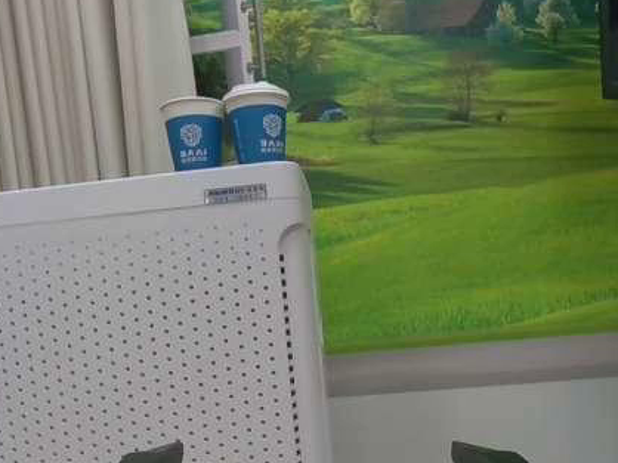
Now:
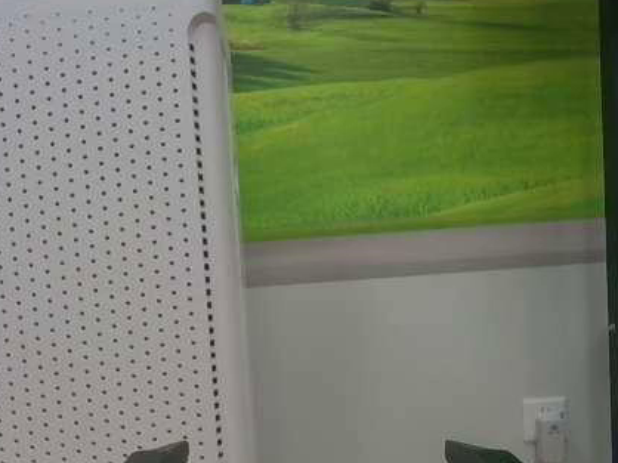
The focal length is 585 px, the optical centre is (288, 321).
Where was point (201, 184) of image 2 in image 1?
[294, 387]
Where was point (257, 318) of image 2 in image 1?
[340, 428]
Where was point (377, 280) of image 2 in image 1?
[459, 390]
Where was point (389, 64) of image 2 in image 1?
[470, 174]
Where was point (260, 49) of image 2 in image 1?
[339, 165]
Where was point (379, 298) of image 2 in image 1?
[461, 407]
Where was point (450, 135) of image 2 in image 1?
[534, 244]
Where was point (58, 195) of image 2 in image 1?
[161, 399]
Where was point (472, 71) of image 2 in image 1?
[557, 178]
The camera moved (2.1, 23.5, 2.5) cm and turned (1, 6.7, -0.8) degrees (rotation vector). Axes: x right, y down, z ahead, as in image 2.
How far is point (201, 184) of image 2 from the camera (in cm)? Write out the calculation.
Match in image 1: (294, 387)
Lens distortion: small
Without the rotation = (294, 387) rotated by (-1, -6.7, 0.8) degrees = (224, 397)
Parallax in y = 397 − 184 = 213 px
Pixels from centre = 397 − 321 = 76 px
Depth = (focal length × move down − pixels from centre × move ahead) ÷ parallax = (585 × 23.5 − 76 × 2.5) ÷ 213 = (13747.5 − 190) ÷ 213 = 13557.5 ÷ 213 = 63.7 cm
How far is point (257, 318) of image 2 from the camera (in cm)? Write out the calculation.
Match in image 1: (340, 428)
Lens distortion: small
Without the rotation = (340, 428) rotated by (-1, -6.7, 0.8) degrees = (270, 438)
Parallax in y = 438 − 318 = 120 px
Pixels from centre = 438 − 321 = 117 px
Depth = (focal length × move down − pixels from centre × move ahead) ÷ parallax = (585 × 23.5 − 117 × 2.5) ÷ 120 = (13747.5 − 292.5) ÷ 120 = 13455 ÷ 120 = 112.1 cm
